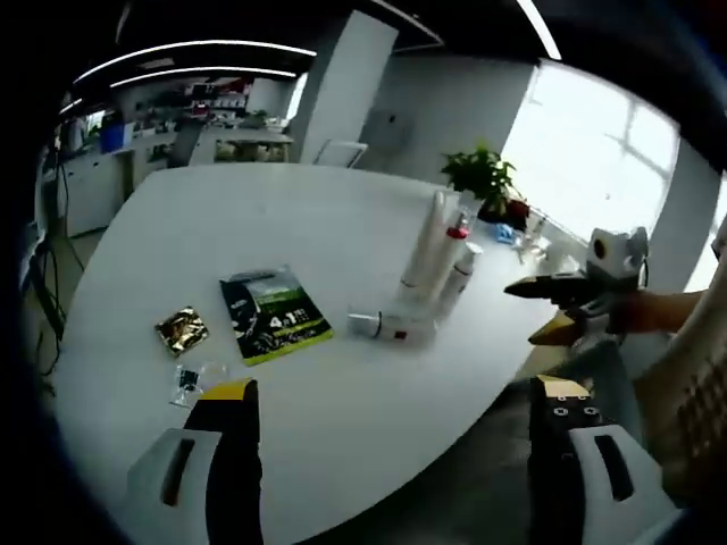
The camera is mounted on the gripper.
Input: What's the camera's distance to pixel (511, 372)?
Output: The camera is 0.319 m from pixel (511, 372).
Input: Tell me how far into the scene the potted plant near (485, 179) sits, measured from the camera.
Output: About 0.940 m from the camera.
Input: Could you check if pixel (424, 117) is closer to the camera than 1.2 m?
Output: no
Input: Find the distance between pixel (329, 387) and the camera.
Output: Looks like 0.227 m.
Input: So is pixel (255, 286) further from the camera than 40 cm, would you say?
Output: no
